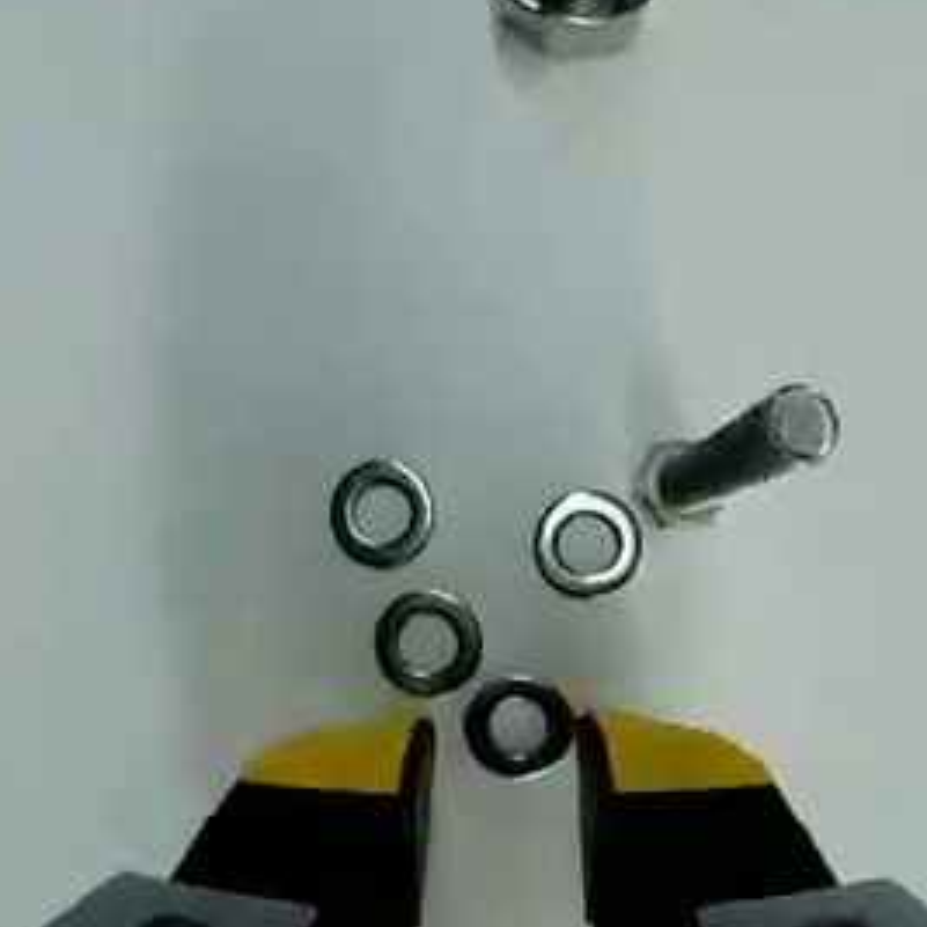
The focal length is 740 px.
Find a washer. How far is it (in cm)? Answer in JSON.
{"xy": [425, 605], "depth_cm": 12.5}
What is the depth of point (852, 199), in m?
0.142
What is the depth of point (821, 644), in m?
0.120
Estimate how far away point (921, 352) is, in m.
0.133
